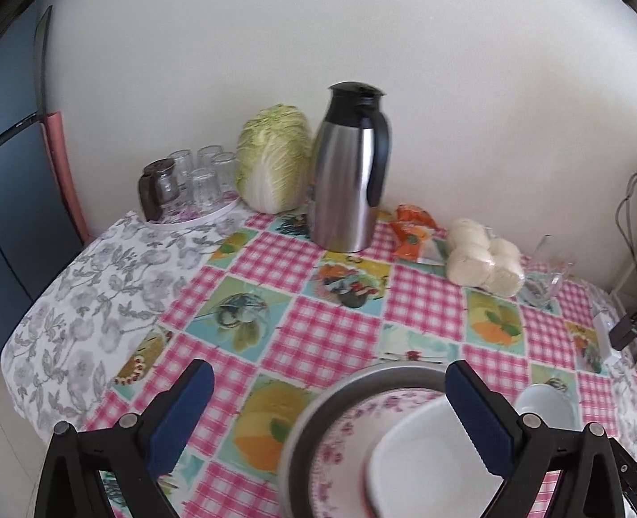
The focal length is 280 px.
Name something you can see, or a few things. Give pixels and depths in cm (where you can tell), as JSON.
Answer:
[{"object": "plain white bowl", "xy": [548, 406], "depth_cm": 21.2}, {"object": "steel thermos", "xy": [351, 169], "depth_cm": 38.8}, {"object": "pink-flowered plate", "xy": [338, 464], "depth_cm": 19.0}, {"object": "white dish", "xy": [427, 464]}, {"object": "grey metal plate", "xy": [300, 442], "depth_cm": 19.0}, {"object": "cabbage", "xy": [275, 156], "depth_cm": 44.0}]

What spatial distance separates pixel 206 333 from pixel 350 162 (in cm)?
31.1

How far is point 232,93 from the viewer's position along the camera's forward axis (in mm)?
555

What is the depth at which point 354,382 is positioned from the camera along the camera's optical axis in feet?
0.779

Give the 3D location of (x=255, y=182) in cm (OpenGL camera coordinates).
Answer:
(-11.4, 13.9, -47.6)

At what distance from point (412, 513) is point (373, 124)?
41.3cm

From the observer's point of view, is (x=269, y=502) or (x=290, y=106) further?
(x=290, y=106)

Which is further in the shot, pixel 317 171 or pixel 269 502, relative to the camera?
pixel 317 171

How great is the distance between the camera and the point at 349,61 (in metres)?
0.447

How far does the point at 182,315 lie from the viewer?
350 millimetres

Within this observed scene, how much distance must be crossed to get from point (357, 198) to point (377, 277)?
12.8cm

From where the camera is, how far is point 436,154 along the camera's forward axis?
508 mm

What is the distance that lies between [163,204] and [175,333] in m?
0.343

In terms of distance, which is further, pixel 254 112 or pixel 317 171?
pixel 254 112

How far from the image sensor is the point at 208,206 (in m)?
0.536

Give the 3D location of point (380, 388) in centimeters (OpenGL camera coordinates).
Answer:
(5.9, -12.2, -23.4)

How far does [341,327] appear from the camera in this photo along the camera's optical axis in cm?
35.3

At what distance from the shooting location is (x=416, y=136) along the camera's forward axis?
0.501 m
